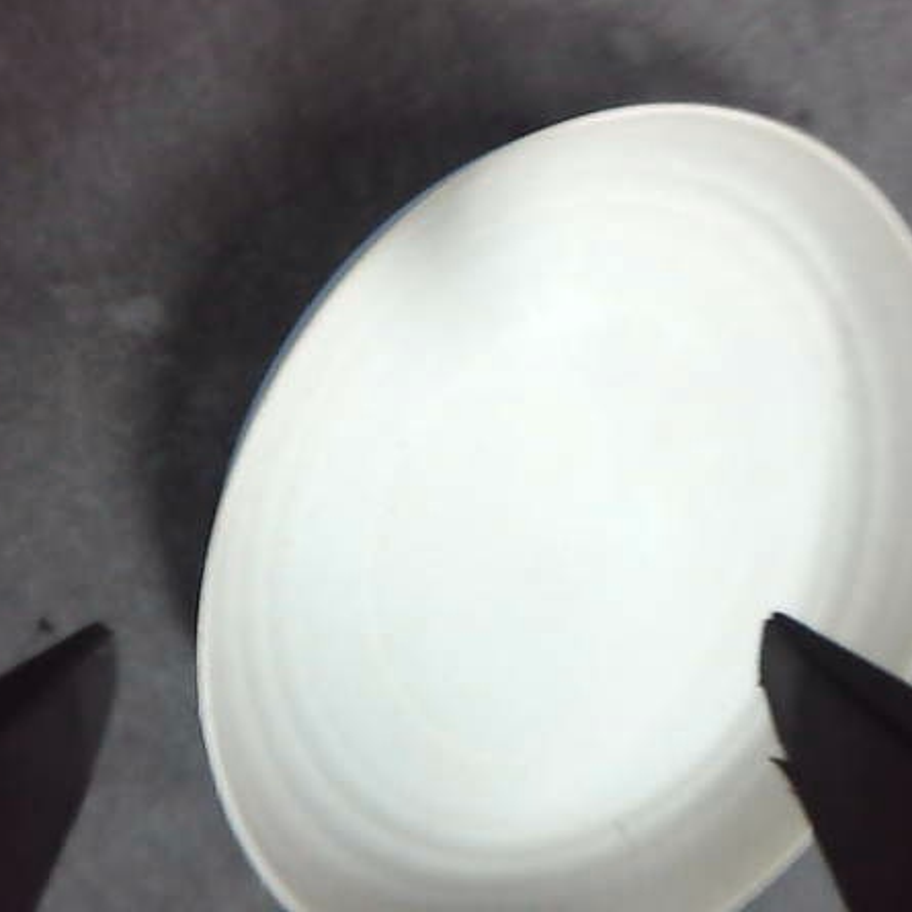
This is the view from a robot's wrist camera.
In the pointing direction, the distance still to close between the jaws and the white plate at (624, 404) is 11.2 centimetres.
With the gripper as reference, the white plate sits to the right.
